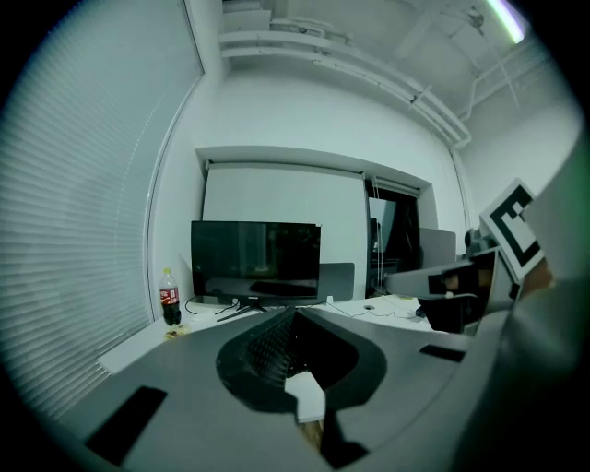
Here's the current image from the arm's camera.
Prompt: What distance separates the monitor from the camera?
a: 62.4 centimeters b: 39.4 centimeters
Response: a

